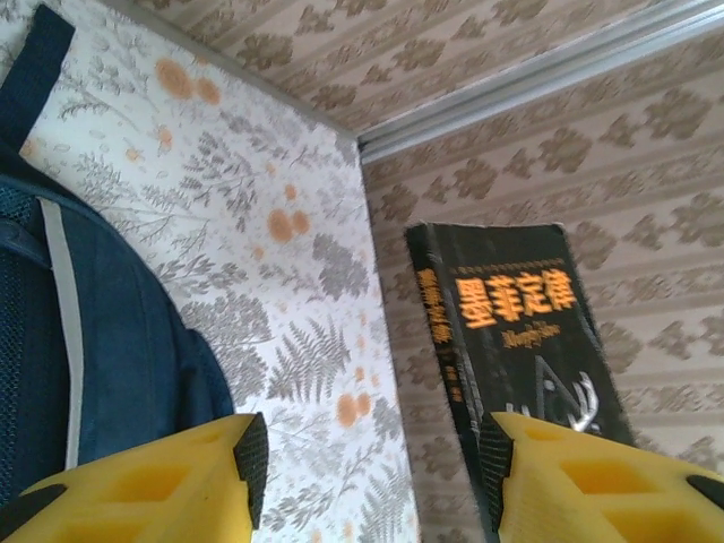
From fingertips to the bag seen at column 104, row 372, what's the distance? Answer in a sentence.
The gap from the gripper tips to the bag seen at column 104, row 372 is around 181 mm.
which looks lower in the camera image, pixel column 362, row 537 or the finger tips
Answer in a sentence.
Pixel column 362, row 537 is lower in the camera image.
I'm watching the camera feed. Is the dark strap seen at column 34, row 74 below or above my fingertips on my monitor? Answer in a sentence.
The dark strap seen at column 34, row 74 appears above the fingertips in the image.
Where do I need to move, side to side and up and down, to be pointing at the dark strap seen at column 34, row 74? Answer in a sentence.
Before approaching the dark strap seen at column 34, row 74, the arm must first move 235 mm left and 63 mm up.
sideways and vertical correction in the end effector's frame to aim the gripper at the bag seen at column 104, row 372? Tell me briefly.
Move the gripper 132 mm left and 68 mm down.
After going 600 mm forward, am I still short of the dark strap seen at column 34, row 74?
no
